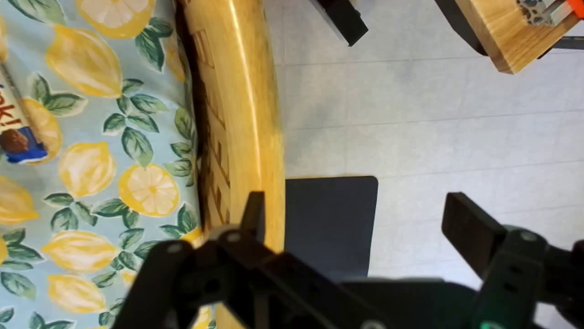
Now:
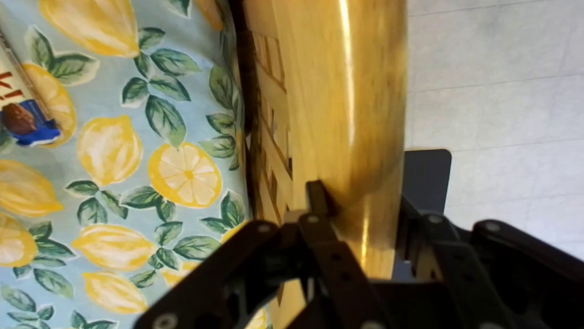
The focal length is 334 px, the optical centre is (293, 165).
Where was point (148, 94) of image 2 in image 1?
[125, 126]
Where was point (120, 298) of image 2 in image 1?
[80, 298]
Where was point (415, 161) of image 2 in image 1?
[348, 185]
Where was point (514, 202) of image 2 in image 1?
[430, 222]
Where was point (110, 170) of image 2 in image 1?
[86, 185]
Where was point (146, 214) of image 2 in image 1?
[113, 221]
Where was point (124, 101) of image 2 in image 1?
[104, 130]
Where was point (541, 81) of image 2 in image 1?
[445, 122]
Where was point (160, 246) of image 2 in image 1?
[123, 249]
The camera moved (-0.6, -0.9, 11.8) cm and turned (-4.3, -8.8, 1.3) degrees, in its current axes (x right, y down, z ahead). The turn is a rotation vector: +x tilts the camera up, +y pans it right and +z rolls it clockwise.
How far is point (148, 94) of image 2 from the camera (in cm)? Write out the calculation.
In image 1: (125, 126)
Lens distortion: small
With the camera's turn undone = (125, 126) rotated by (4.3, 8.8, -1.3) degrees = (183, 107)
Shift in x = 183 - 148 = 35 px
Pixels from centre = 183 - 293 = -110 px
Depth = (focal length * move right - pixels from centre * move ahead) / shift = (334 * (-0.6) - (-110) * 11.8) / 35 = (-200.4 - (-1298)) / 35 = 1097.6 / 35 = 31.4 cm
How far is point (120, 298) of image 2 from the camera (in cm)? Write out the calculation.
In image 1: (80, 298)
Lens distortion: small
With the camera's turn undone = (80, 298) rotated by (4.3, 8.8, -1.3) degrees = (153, 264)
Shift in y = 264 - 298 = -34 px
Pixels from centre = 264 - 165 = 99 px
Depth = (focal length * move down - pixels from centre * move ahead) / shift = (334 * (-0.9) - 99 * 11.8) / (-34) = (-300.6 - 1168.2) / (-34) = -1468.8 / (-34) = 43.2 cm
